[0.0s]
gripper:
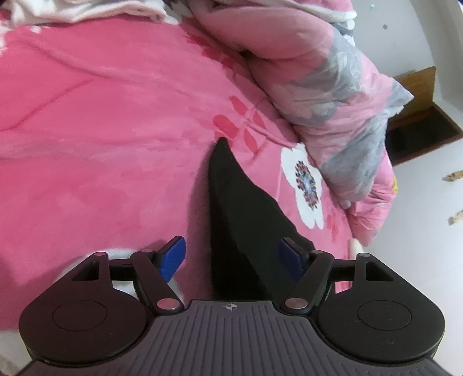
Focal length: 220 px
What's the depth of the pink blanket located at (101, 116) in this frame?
approximately 142 mm
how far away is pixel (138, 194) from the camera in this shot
approximately 155 mm
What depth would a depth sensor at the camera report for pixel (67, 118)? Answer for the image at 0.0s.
approximately 116 mm
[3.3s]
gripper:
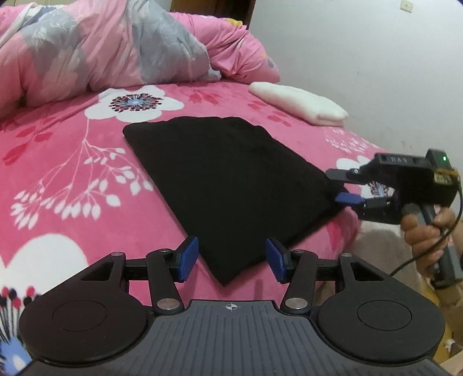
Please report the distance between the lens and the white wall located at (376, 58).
approximately 947 mm
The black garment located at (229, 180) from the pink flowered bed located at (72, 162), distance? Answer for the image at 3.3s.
approximately 225 mm
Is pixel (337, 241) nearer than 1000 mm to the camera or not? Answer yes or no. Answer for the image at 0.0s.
yes
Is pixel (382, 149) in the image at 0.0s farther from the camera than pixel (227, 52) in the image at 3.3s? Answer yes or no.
no
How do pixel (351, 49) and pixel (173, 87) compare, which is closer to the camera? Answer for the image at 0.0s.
pixel (173, 87)
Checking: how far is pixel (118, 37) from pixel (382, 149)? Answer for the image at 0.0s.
approximately 757 mm
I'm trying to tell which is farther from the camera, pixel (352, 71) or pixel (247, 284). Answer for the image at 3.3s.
pixel (352, 71)
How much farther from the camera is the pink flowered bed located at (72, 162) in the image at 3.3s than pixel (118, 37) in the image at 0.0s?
69 mm
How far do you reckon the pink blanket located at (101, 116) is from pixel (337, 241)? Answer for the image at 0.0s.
approximately 702 mm
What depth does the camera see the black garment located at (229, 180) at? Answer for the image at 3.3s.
approximately 266 mm
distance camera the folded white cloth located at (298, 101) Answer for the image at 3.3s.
approximately 588 mm
